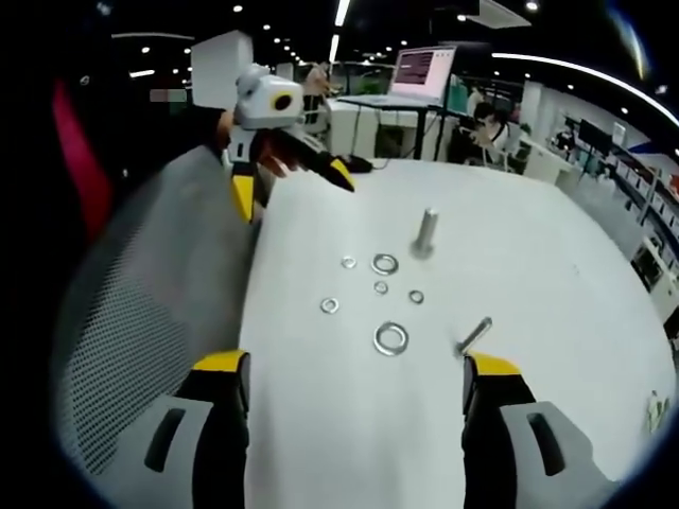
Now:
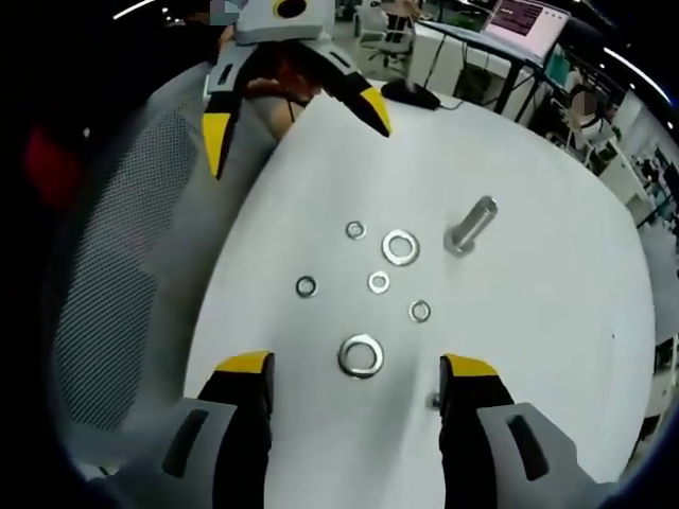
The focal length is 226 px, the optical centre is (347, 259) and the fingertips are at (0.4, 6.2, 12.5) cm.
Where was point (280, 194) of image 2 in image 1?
[281, 252]
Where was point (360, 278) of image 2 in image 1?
[365, 289]
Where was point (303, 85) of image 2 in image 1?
[277, 166]
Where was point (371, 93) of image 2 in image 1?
[337, 163]
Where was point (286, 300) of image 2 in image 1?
[316, 318]
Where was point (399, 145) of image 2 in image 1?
[357, 200]
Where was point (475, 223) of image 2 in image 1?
[427, 230]
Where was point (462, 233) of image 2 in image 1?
[421, 241]
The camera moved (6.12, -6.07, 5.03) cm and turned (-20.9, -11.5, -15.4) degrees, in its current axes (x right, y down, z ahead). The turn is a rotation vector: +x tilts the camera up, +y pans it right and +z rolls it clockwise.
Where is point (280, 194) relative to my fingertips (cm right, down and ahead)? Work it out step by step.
Same point in image 1: (281, 252)
Lens distortion: small
With the camera's turn undone = (281, 252) rotated by (20.9, 11.5, 15.4) degrees = (340, 155)
Shift in x = 340 − 280 = 60 px
Pixels from centre = 340 − 347 = -7 px
Depth = (focal length × move right − pixels from centre × move ahead) ÷ shift = (226 × 6.12 − (-7) × 5.03) ÷ 60 = (1383.12 − (-35.21)) ÷ 60 = 1418.33 ÷ 60 = 23.6 cm
Right of the camera ≈ -7.4 cm
Down from the camera ≈ -7.3 cm
From the fingertips = (right, down, depth) − fingertips = (-7.4, -7.3, 23.6) − (0.4, 6.2, 12.5) = (-7.8, -13.5, 11.1) cm
Between the fingers? no
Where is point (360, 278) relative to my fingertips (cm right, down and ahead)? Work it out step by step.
Same point in image 1: (365, 289)
Lens distortion: small
With the camera's turn undone = (365, 289) rotated by (20.9, 11.5, 15.4) degrees = (415, 216)
Shift in y = 216 − 278 = -62 px
Pixels from centre = 216 − 259 = -43 px
Depth = (focal length × move down − pixels from centre × move ahead) ÷ shift = (226 × (-6.07) − (-43) × 5.03) ÷ (-62) = (-1371.82 − (-216.29)) ÷ (-62) = -1155.53 ÷ (-62) = 18.6 cm
Right of the camera = (x − centre x) × depth ÷ focal length = (360 − 347) × 18.6 ÷ 226 = 1.1 cm
Down from the camera = (y − centre y) × depth ÷ focal length = (278 − 259) × 18.6 ÷ 226 = 1.6 cm
From the fingertips = (right, down, depth) − fingertips = (1.1, 1.6, 18.6) − (0.4, 6.2, 12.5) = (0.7, -4.6, 6.1) cm
Between the fingers? no
